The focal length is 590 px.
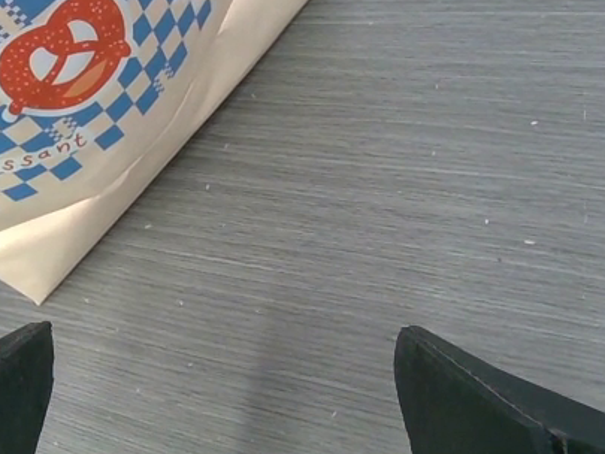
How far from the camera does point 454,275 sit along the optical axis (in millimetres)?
293

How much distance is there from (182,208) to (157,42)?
0.343 feet

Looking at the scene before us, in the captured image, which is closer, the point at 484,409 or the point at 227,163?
the point at 484,409

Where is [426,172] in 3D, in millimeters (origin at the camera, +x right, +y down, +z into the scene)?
(63, -28, 317)

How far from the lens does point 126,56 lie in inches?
9.91

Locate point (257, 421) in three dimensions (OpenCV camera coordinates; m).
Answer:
(-0.022, 0.097, 0.285)

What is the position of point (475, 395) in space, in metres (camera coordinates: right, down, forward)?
(0.029, 0.029, 0.102)

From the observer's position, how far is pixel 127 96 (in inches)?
10.48

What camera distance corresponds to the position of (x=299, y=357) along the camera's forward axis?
0.963 feet

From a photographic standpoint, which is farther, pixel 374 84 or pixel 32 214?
pixel 374 84

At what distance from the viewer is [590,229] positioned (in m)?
0.29

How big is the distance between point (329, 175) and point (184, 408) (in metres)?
0.15

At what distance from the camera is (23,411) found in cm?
11.9

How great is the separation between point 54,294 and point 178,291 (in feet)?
0.27

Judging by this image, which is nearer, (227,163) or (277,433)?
(277,433)

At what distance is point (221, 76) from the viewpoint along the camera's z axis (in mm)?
342

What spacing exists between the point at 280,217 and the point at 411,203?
70 millimetres

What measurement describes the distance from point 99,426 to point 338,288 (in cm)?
14.9

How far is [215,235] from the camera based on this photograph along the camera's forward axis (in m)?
0.33

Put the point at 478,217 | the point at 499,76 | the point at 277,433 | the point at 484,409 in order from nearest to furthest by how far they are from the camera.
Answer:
the point at 484,409 → the point at 277,433 → the point at 478,217 → the point at 499,76

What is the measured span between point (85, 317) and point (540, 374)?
23.8 cm

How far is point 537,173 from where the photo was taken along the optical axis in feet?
1.00

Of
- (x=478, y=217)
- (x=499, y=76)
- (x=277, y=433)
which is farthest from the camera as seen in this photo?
(x=499, y=76)
